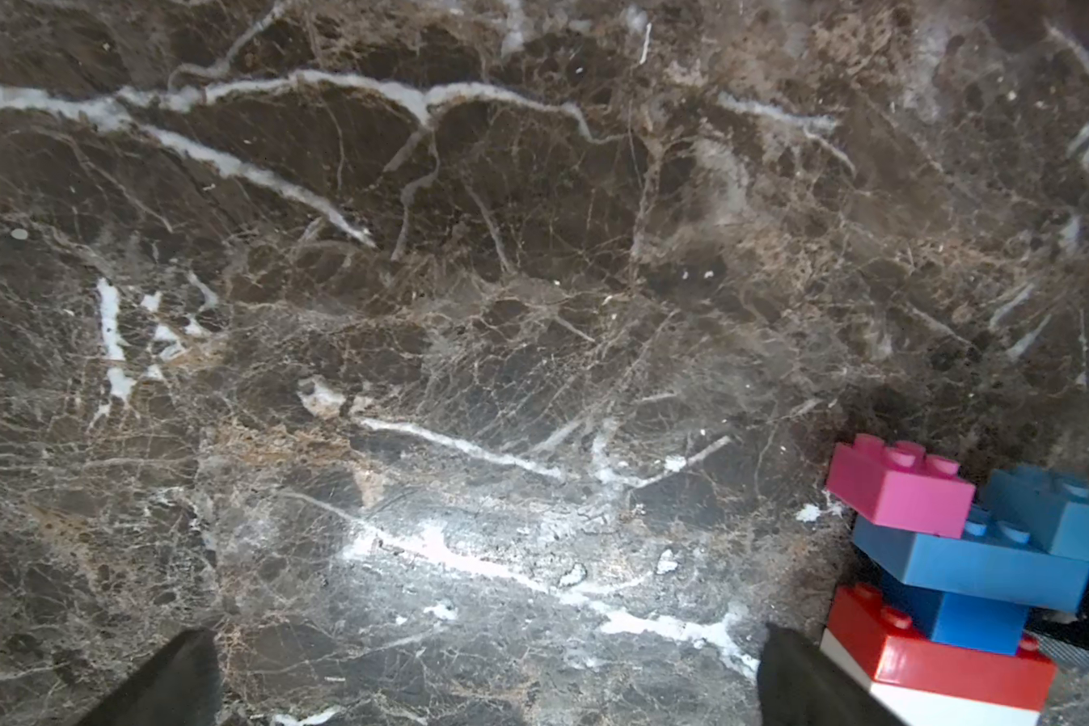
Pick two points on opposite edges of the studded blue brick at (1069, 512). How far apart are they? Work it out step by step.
Actual size ~ 2.7 cm
Opposite edges: (1059, 556), (1078, 477)
Apparent size = sqrt((1078 - 1059)**2 + (556 - 477)**2) = 81 px
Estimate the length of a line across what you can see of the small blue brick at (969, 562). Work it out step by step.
Actual size ~ 3.1 cm
Opposite edges: (964, 593), (979, 508)
Apparent size = sqrt((979 - 964)**2 + (593 - 508)**2) = 86 px
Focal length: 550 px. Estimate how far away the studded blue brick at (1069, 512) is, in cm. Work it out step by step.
Distance = focal length * actual size / apparent size = 550 * 2.7 / 81 = 18.3 cm
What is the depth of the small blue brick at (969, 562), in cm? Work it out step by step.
Distance = focal length * actual size / apparent size = 550 * 3.1 / 86 = 19.8 cm
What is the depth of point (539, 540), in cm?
21.6
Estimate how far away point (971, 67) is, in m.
0.20
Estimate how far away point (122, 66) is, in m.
0.17
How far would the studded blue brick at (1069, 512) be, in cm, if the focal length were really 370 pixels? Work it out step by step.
Distance = focal length * actual size / apparent size = 370 * 2.7 / 81 = 12.3 cm
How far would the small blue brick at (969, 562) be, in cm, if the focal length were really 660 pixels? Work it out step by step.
Distance = focal length * actual size / apparent size = 660 * 3.1 / 86 = 23.8 cm
